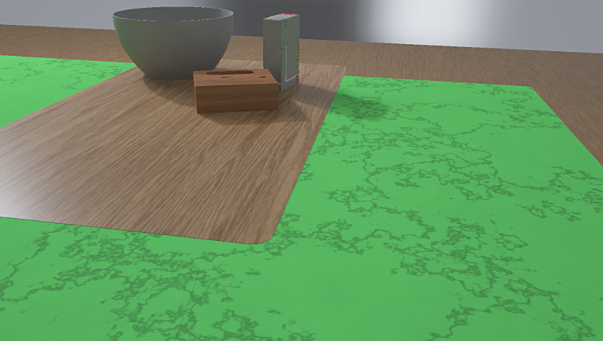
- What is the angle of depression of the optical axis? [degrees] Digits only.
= 24
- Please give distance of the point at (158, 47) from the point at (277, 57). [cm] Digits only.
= 16.2
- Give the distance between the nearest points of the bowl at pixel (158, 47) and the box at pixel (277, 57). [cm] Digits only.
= 7.7
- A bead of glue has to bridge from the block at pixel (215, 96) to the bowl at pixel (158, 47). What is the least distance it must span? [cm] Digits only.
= 6.3
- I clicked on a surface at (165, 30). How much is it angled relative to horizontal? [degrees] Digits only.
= 84
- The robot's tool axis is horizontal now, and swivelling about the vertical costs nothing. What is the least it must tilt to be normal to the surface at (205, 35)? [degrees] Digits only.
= 9
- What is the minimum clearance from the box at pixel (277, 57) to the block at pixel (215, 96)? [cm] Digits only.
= 0.7
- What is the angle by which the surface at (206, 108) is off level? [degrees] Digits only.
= 90
